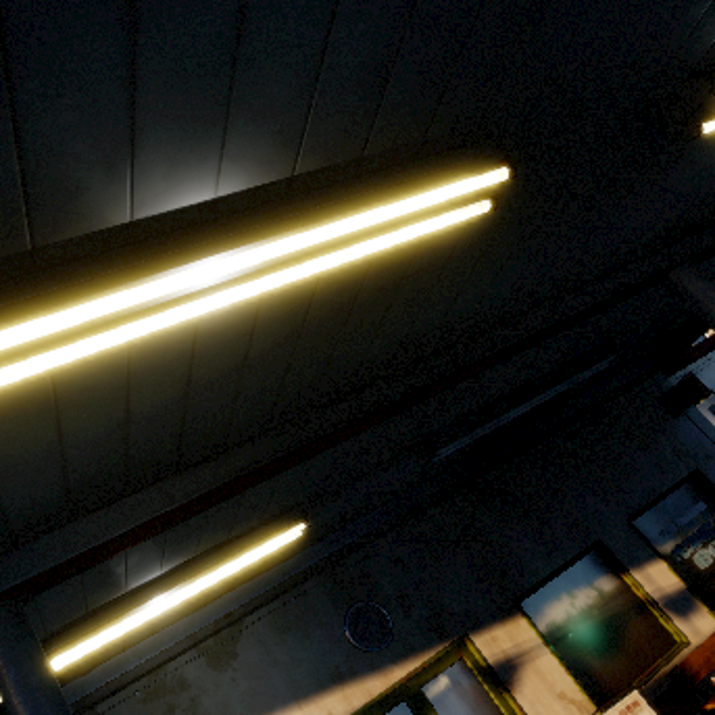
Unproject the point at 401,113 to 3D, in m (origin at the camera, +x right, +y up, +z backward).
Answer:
(0.14, 0.90, -2.66)

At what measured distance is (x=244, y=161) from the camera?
7.51ft

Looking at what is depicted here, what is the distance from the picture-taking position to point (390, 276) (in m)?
3.64

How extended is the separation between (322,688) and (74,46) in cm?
691

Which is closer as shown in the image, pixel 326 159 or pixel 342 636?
pixel 326 159

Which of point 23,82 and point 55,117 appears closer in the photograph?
point 23,82

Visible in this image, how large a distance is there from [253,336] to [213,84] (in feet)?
4.62

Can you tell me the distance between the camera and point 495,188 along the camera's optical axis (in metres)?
3.63

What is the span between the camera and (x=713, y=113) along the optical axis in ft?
14.4

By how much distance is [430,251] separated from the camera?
3.71 metres

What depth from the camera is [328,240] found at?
276 cm

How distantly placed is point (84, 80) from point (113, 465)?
211 cm

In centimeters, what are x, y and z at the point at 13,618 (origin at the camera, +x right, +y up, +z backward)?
(-182, -138, -317)

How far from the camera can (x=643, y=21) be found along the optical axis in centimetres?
331

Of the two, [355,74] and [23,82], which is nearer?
[23,82]

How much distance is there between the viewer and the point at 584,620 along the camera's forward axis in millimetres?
8539

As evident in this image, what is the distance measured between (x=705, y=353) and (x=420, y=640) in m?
8.94

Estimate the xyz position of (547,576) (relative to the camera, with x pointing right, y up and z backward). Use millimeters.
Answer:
(2337, -2806, -8674)

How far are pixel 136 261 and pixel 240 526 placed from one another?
12.3 ft

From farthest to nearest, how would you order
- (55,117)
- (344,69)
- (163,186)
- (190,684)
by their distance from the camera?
(190,684) > (344,69) > (163,186) > (55,117)

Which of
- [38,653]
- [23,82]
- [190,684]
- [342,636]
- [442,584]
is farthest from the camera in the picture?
[442,584]

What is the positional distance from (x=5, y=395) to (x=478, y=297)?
3.20 m

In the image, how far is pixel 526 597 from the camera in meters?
8.43
